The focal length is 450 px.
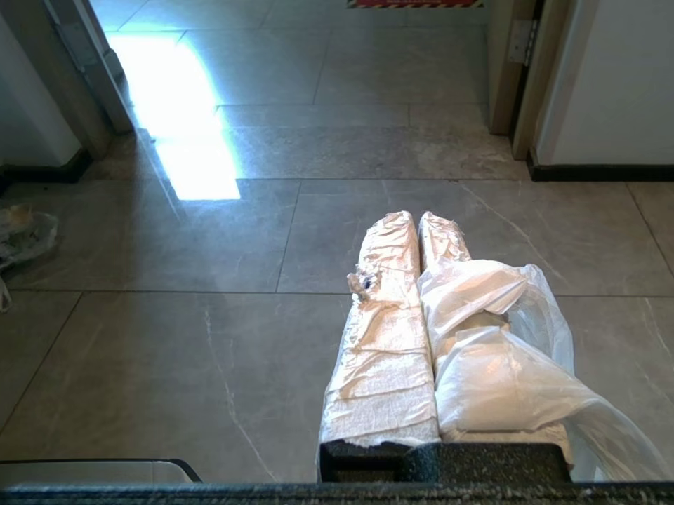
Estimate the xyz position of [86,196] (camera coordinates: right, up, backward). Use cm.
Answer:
(-64.7, 14.6, -122.9)

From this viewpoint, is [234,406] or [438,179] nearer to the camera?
[234,406]

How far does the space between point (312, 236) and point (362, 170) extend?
26.8 cm

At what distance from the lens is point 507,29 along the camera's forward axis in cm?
109.9

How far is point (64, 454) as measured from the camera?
76.5 cm

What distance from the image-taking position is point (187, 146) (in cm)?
135.1

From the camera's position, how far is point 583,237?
3.213ft

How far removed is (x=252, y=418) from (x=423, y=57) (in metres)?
1.41

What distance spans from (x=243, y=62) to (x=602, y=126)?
127.1 centimetres

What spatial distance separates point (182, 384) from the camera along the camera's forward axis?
0.83 m

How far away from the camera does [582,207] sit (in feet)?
3.43

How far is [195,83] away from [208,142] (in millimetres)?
392

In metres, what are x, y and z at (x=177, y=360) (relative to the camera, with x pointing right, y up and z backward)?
(-0.293, -0.201, -0.864)

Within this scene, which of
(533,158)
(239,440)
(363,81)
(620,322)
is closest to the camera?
(239,440)

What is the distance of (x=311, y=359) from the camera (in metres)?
0.84

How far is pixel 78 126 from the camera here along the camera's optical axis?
4.148ft

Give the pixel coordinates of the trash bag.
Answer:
(508, 351)

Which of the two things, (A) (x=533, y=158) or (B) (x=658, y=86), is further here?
(A) (x=533, y=158)
